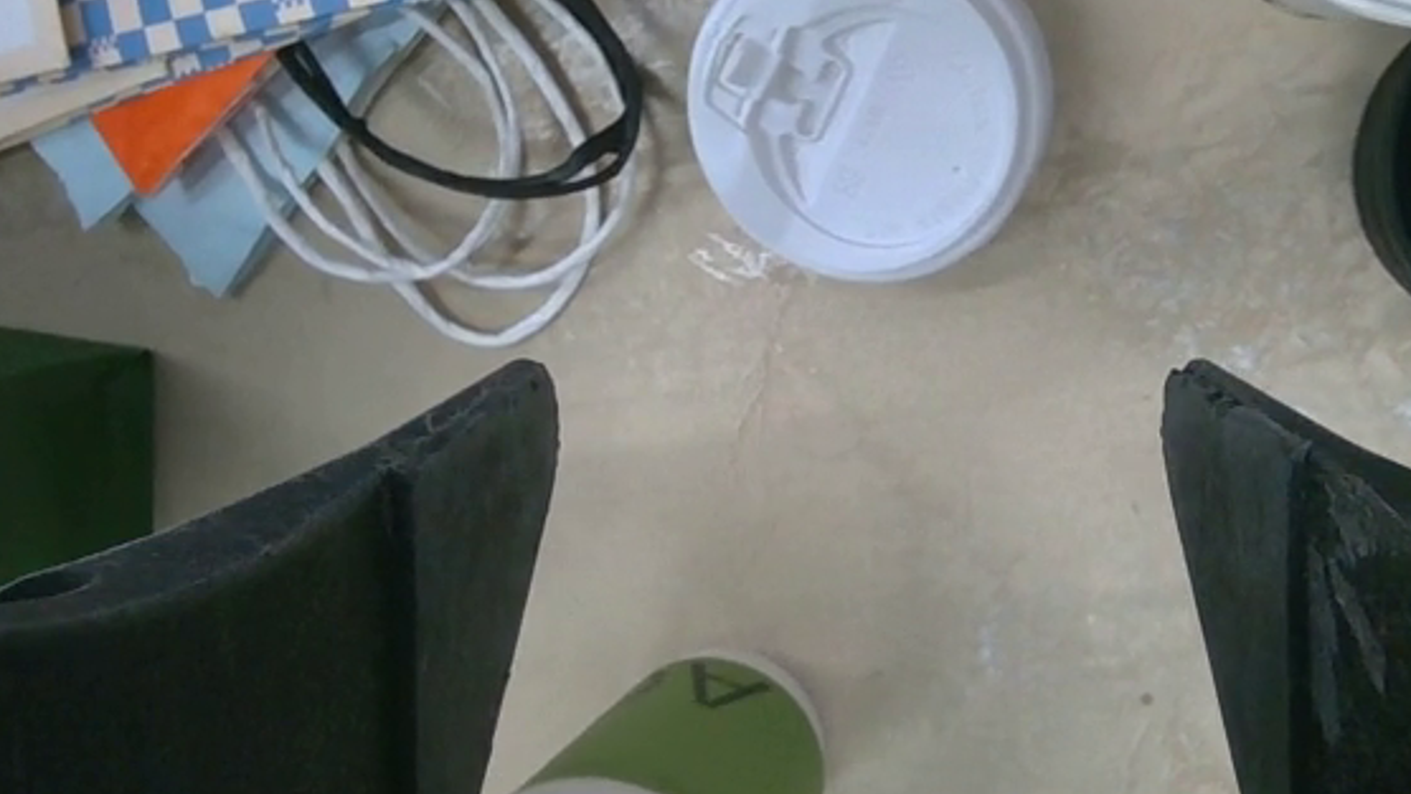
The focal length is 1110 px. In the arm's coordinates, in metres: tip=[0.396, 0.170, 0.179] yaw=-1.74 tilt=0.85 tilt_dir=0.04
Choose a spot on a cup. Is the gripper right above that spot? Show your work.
Cup: at (689, 774)
Spot straight below the gripper: (999, 283)
Offset right in the image ≈ -0.067 m
Offset up in the image ≈ -0.117 m
Image right, in the arm's axes = (cos(yaw), sin(yaw)) = (cos(-1.74), sin(-1.74)) = (-0.168, -0.986)
Image up, in the arm's axes = (-sin(yaw), cos(yaw)) = (0.986, -0.168)
Move = offset right * image right + offset up * image up = -0.067 * (-0.168, -0.986) + (-0.117) * (0.986, -0.168) = (-0.104, 0.086) m
Goal = tip + move = (0.396, 0.170) + (-0.104, 0.086) = (0.292, 0.256) m
Distance to move = sqrt((-0.104)^2 + 0.086^2) = 0.135 m
Lined up (within 0.02 m)? 0.135 >= 0.02, so no
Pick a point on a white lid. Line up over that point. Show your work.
White lid: at (869, 90)
Spot straight below the gripper: (999, 283)
Offset right in the image ≈ -0.026 m
Offset up in the image ≈ 0.050 m
Image right, in the arm's axes = (cos(yaw), sin(yaw)) = (cos(-1.74), sin(-1.74)) = (-0.168, -0.986)
Image up, in the arm's axes = (-sin(yaw), cos(yaw)) = (0.986, -0.168)
Move = offset right * image right + offset up * image up = -0.026 * (-0.168, -0.986) + 0.050 * (0.986, -0.168) = (0.054, 0.017) m
Goal = tip + move = (0.396, 0.170) + (0.054, 0.017) = (0.450, 0.187) m
Distance to move = sqrt(0.054^2 + 0.017^2) = 0.057 m
Lined up before the move (within 0.02 m)? 0.057 >= 0.02, so no
